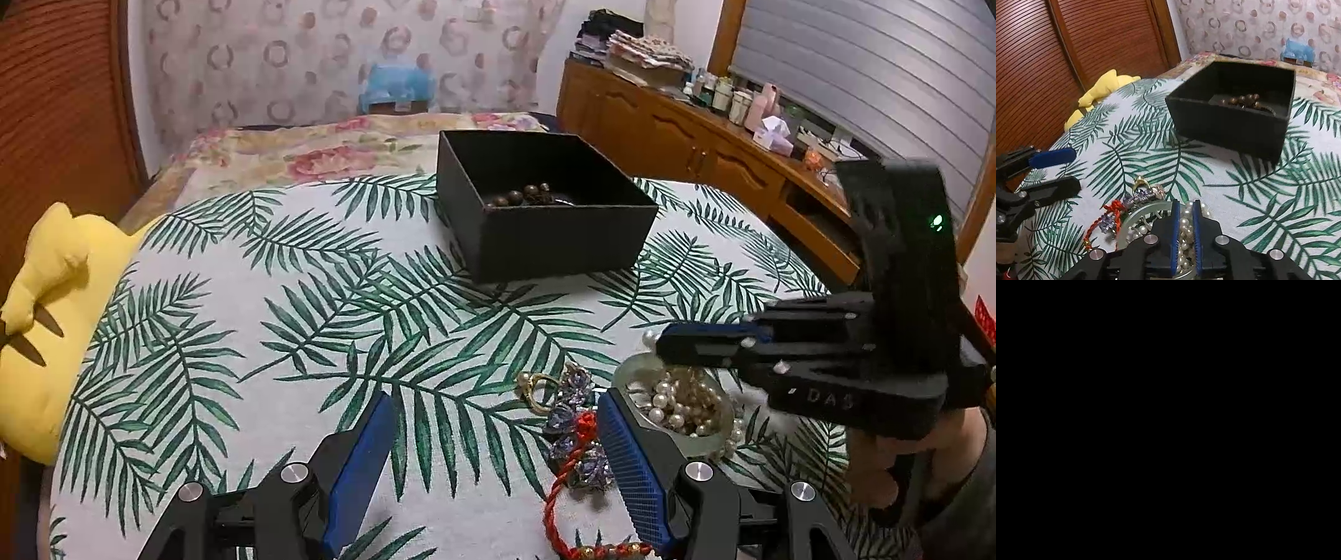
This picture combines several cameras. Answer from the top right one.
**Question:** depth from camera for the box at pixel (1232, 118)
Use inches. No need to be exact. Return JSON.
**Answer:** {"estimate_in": 6}

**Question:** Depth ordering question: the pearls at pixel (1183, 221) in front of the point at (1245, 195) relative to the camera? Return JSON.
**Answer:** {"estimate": true}

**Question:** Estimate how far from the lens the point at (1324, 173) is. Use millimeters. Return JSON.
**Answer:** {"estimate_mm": 120}

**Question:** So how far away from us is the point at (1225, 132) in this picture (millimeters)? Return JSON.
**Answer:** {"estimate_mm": 168}

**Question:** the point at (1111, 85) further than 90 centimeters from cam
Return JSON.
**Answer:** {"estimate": false}

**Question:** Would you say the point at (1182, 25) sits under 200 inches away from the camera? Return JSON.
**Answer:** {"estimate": true}

